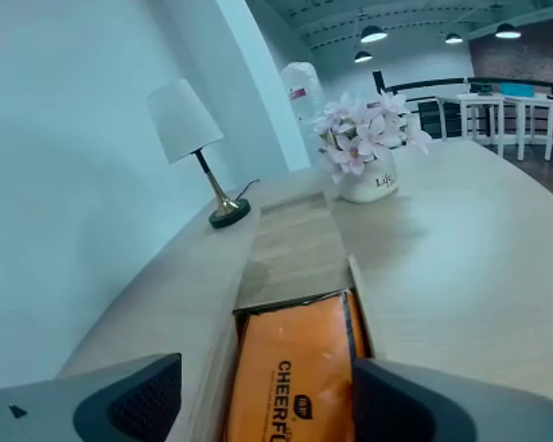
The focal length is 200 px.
point (407, 232) distance from lens (inches) = 11
more distant of the orange tissue pack near (287, 429) / point (265, 144) = point (265, 144)
line length the orange tissue pack near (287, 429) to point (421, 109) (inches) = 166
closer to viewer point (407, 340) vs point (421, 109) = point (407, 340)
sensor-to-point (211, 380) distance (inches) = 4
proximity winner point (454, 260) vs point (421, 320) = point (421, 320)
